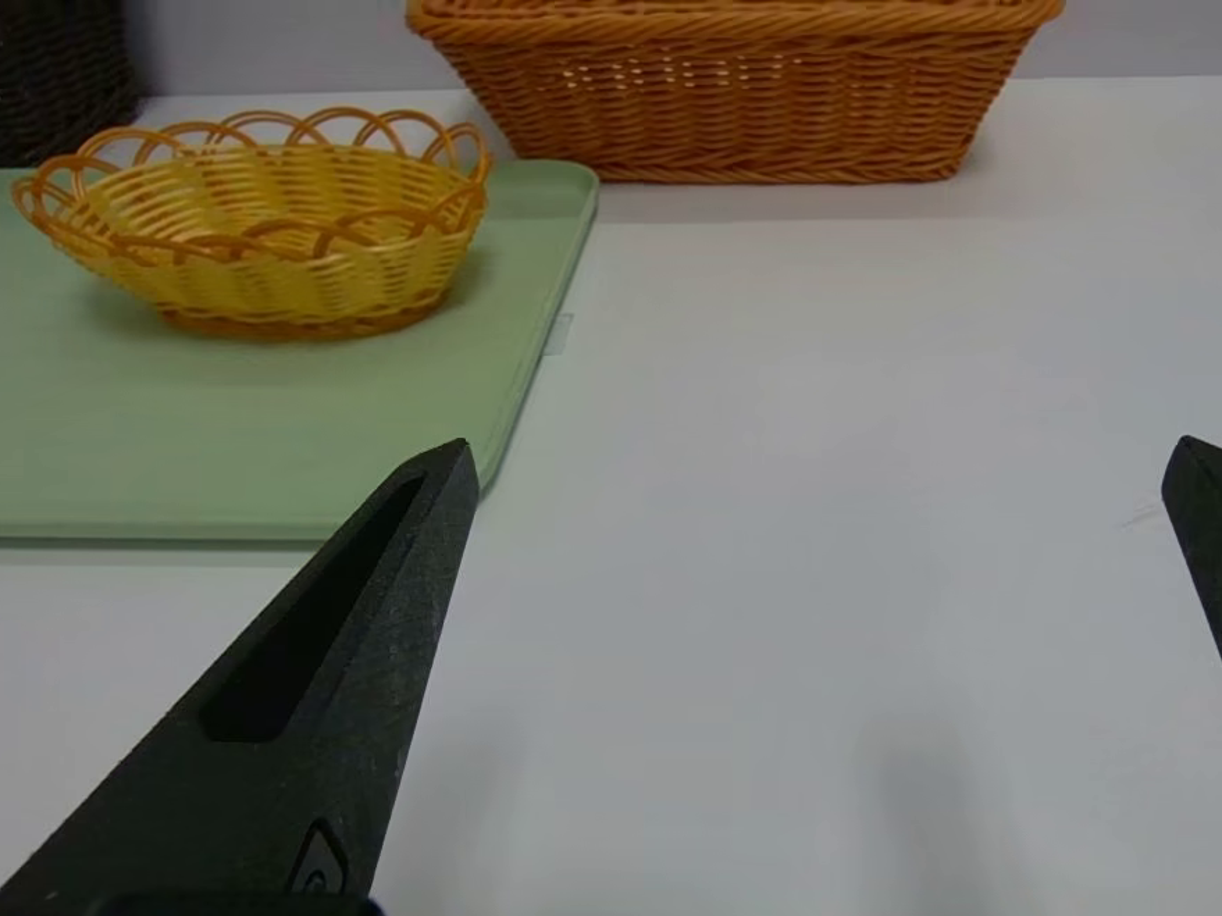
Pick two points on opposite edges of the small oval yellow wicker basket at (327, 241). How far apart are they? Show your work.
Physical span ≈ 15.6 cm
Opposite edges: (32, 223), (477, 223)
Span in the image = 477 − 32 = 445 px
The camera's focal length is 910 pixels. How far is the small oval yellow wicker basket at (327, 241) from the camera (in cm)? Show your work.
Depth = focal length × physical span ÷ span in the image = 910 × 15.6 ÷ 445 = 31.9 cm
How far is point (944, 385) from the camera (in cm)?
32.0
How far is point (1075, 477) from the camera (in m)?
0.282
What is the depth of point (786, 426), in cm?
30.5
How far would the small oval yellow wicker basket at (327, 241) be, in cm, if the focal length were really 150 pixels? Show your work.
Depth = focal length × physical span ÷ span in the image = 150 × 15.6 ÷ 445 = 5.3 cm
